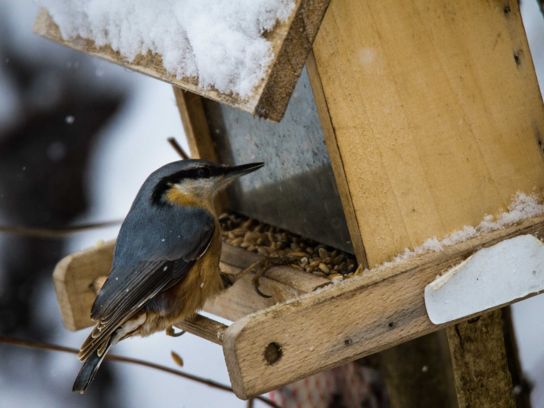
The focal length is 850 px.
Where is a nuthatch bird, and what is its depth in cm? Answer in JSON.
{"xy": [161, 258], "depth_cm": 41.3}
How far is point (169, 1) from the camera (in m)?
0.364
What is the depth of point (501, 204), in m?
0.376
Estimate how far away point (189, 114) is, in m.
0.485
